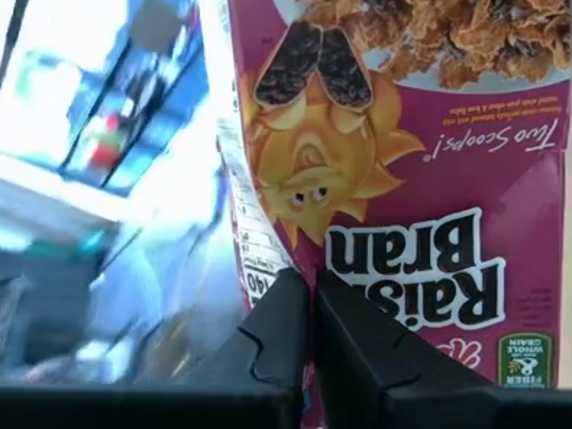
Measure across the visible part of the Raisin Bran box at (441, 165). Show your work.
Real size ≈ 7.8 cm
Edge pixels: (229, 165), (562, 165)
Size in the image = 562 − 229 = 333 px
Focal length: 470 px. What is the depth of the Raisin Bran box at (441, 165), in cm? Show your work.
Distance from the camera = focal length × real size / size in the image = 470 × 7.8 / 333 = 11.0 cm
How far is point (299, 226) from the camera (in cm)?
10.5
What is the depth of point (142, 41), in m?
2.530
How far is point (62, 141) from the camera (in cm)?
369.5
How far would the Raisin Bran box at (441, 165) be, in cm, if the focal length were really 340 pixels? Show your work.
Distance from the camera = focal length × real size / size in the image = 340 × 7.8 / 333 = 8.0 cm
